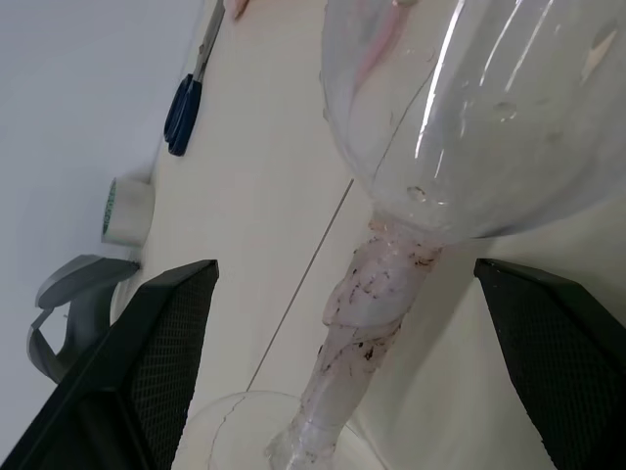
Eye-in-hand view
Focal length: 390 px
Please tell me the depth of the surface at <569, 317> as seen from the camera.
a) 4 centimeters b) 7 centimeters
b
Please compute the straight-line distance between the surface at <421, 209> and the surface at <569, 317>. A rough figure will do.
3 centimeters
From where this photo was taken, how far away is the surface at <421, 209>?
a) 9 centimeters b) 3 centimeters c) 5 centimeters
a
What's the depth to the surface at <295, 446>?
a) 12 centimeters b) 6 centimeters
a
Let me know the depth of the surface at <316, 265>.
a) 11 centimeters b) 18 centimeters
b
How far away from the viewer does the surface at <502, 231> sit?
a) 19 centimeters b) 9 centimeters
b
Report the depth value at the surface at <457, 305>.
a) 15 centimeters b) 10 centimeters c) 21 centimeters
b
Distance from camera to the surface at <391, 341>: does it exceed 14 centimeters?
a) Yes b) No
b
